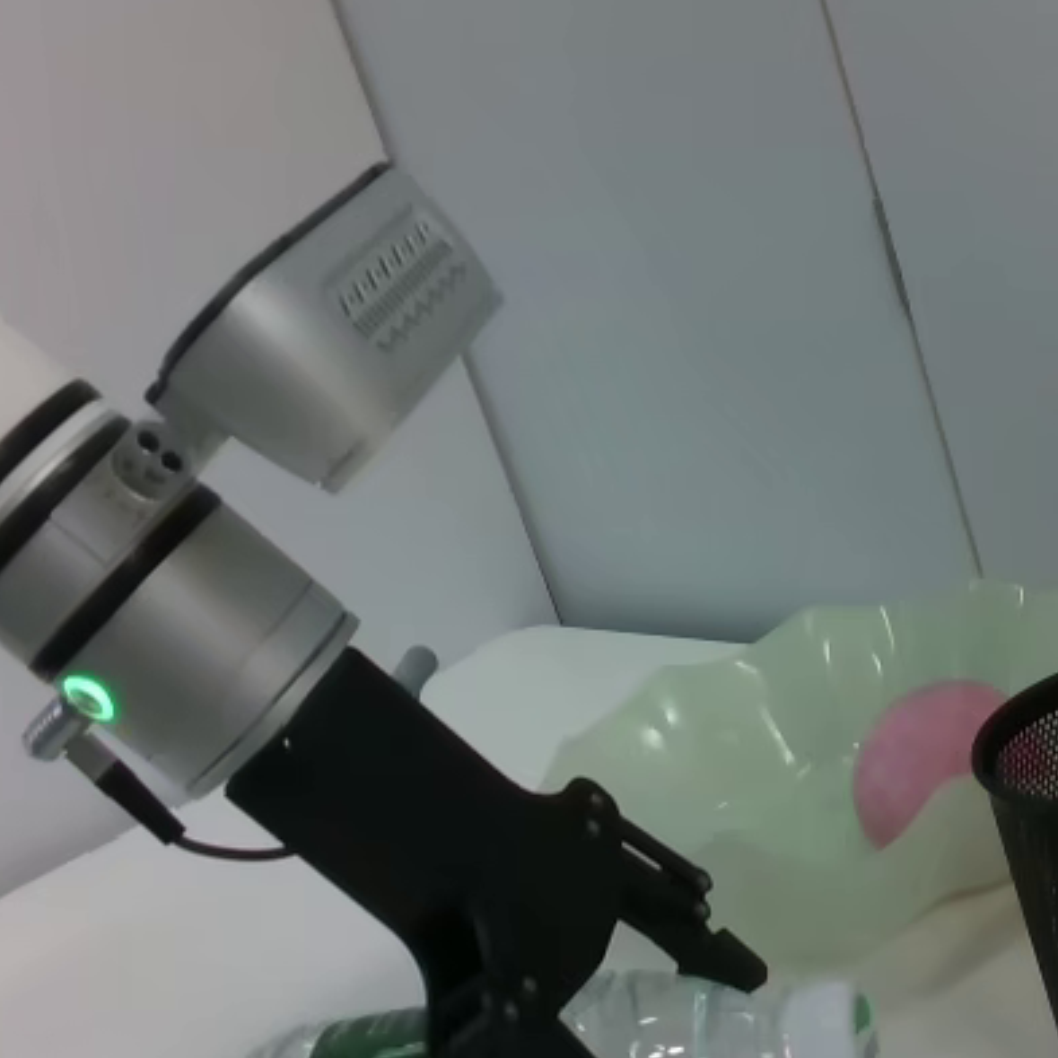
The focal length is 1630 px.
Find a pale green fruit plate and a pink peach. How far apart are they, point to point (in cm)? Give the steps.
Pale green fruit plate: pixel (744, 744), depth ≈ 65.1 cm
Pink peach: pixel (924, 744), depth ≈ 53.5 cm
Gap across the image ≈ 5.7 cm
Depth gap = 65.1 - 53.5 = 11.6 cm
Distance = √(gap across the image² + depth gap²) = √(5.7² + 11.6²) = 12.9 cm
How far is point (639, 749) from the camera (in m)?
0.638
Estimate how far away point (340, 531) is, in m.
0.946
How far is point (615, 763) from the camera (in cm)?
62.9
